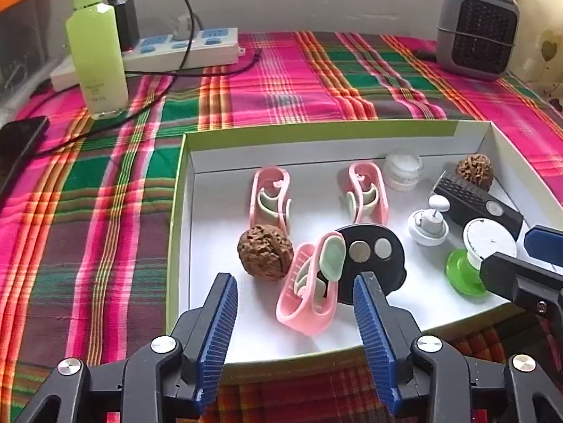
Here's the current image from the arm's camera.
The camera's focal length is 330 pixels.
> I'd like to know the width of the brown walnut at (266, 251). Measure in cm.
2.8
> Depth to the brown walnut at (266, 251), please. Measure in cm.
15.5
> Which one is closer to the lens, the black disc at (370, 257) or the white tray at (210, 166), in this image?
black disc
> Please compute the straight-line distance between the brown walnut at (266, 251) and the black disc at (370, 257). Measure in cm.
5.0
